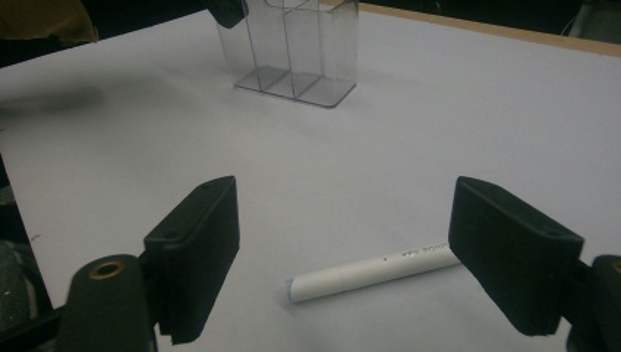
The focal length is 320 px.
Now determine: point [361, 194] or point [507, 275], which is farther from the camera?
Point [361, 194]
Say how far the marker located at [374, 272] is from point [264, 285].
0.058 meters
between point [501, 299] and point [264, 285] which is further from camera
Point [264, 285]
the depth at the marker located at [374, 272]?
0.159 meters
How far does the camera sit from point [214, 233]?
0.077 meters
